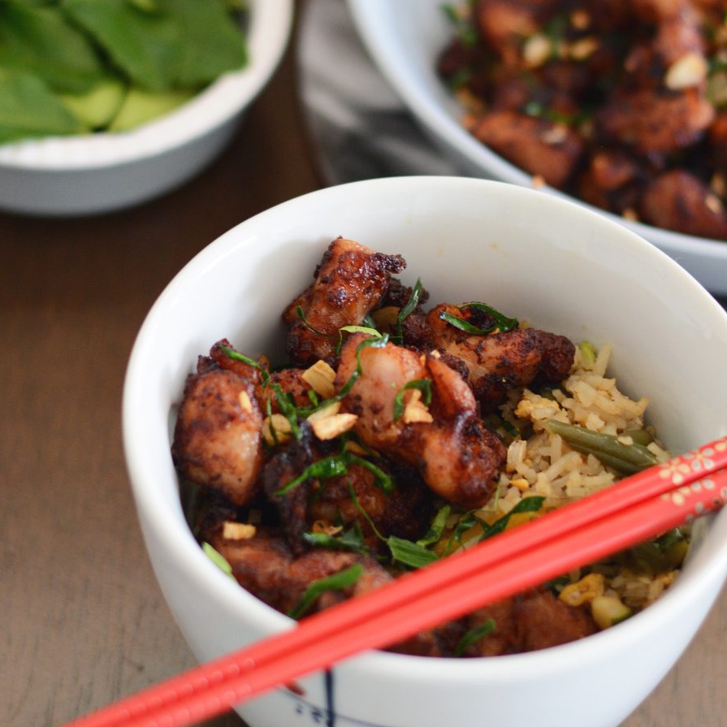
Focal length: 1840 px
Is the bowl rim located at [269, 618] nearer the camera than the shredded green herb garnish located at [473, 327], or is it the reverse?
the bowl rim
